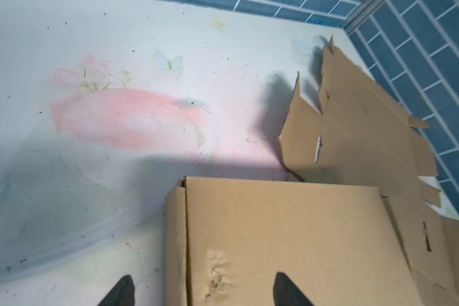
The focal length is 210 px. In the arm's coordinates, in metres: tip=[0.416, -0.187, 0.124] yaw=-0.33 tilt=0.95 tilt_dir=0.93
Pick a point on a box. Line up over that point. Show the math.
Box: at (282, 233)
Going straight down, the gripper lands at: (148, 273)
Gap right in the picture ≈ 0.109 m
Gap up in the picture ≈ 0.031 m
Picture right, in the arm's axes = (cos(yaw), sin(yaw)) = (cos(-0.33), sin(-0.33)) = (0.946, -0.324)
Picture up, in the arm's axes = (-sin(yaw), cos(yaw)) = (0.324, 0.946)
Move = gap right · picture right + gap up · picture up = 0.109 · (0.946, -0.324) + 0.031 · (0.324, 0.946) = (0.113, -0.006) m
Goal = tip + move = (0.416, -0.187) + (0.113, -0.006) = (0.529, -0.193) m
Distance to move = √(0.113² + (-0.006)²) = 0.113 m
Lined up before moving (within 0.02 m)? 0.113 ≥ 0.02, so no
